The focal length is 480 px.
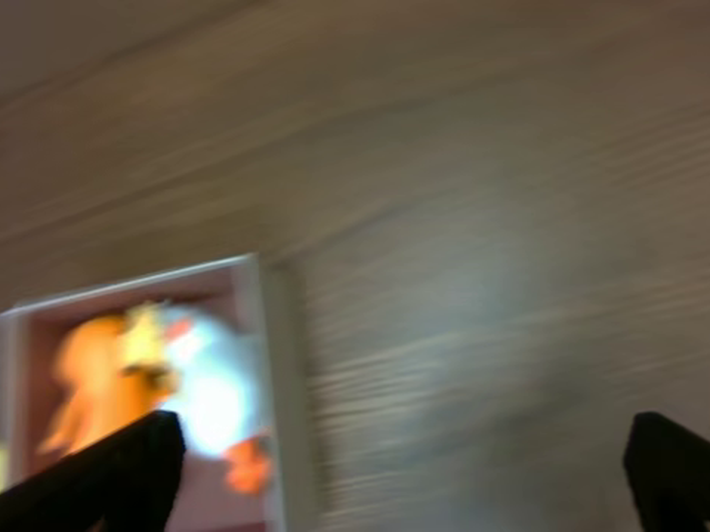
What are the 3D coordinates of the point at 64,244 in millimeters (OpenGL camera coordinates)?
(-278, 21, -485)

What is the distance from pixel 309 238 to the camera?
426 millimetres

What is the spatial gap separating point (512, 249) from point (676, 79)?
20.0 cm

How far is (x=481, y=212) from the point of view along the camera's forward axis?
1.292 ft

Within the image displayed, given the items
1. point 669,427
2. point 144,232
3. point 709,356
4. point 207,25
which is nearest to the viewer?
point 669,427

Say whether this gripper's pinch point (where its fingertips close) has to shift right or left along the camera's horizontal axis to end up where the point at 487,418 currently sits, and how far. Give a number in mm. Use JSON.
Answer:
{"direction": "right", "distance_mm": 94}

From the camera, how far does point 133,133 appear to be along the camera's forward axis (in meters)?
0.493

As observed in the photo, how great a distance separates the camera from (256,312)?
1.094ft

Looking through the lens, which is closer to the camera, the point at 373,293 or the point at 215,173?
the point at 373,293

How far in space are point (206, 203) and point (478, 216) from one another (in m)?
0.249

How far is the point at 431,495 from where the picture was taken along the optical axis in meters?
0.361

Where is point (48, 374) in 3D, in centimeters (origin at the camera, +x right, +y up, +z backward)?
(-23.6, -8.4, -39.1)

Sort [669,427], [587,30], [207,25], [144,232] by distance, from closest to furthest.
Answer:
[669,427] < [587,30] < [144,232] < [207,25]

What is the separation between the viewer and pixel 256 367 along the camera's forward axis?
31.5 cm

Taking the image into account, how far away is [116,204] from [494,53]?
15.04 inches

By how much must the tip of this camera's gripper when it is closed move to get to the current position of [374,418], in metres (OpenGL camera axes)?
(0.009, -0.087, -0.288)

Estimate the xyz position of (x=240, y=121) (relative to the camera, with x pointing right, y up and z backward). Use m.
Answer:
(-0.108, 0.138, -0.467)

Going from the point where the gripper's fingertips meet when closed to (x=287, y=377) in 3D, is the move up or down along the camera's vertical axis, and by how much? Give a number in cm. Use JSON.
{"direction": "down", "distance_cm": 4.9}

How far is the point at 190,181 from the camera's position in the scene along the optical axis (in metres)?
0.466

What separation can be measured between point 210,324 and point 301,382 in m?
0.085

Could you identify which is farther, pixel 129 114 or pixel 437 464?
pixel 129 114

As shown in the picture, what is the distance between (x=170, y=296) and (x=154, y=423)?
32.6cm

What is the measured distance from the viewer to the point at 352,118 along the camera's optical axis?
17.29 inches

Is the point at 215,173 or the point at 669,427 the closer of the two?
the point at 669,427

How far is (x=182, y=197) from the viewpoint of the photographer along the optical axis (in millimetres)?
465

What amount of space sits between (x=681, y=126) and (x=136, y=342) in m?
0.457

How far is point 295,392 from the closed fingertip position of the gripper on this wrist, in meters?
0.288
